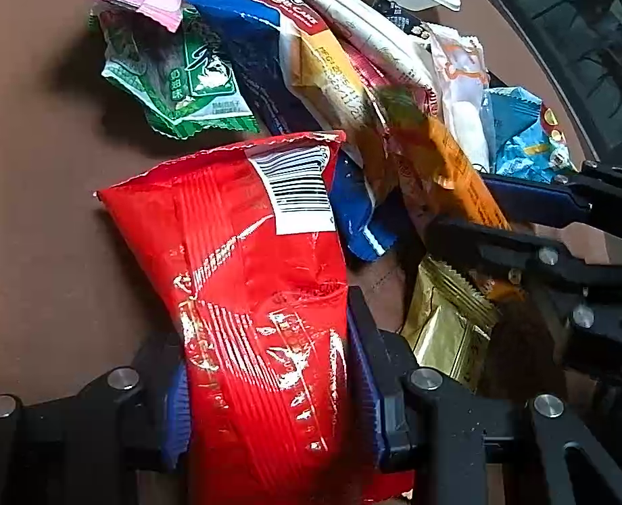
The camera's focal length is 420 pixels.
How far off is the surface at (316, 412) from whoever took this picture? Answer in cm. I'd estimate 9.9 centimetres.
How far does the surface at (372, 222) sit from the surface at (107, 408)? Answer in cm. They're about 15.2 centimetres apart.
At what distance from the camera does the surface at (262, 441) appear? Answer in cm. 9.5 centimetres from the camera.
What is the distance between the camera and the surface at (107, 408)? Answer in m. It's 0.072 metres away.
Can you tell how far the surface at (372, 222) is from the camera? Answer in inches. Depth: 7.9 inches.
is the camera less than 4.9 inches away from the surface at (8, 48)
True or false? False.
